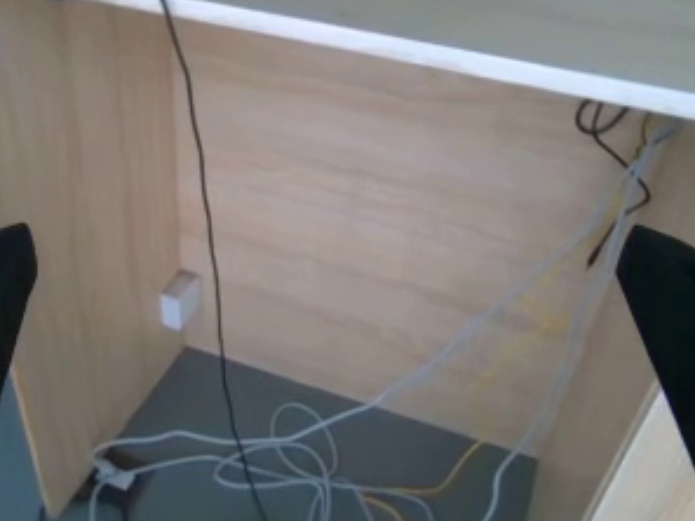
Along the camera's viewing axis, the point at column 393, row 144 is 115 cm out.
The camera is separated from the point at column 318, row 88 by 114 cm.
Taking depth into account, the point at column 449, row 376 and the point at column 454, row 158 are 43 cm apart.
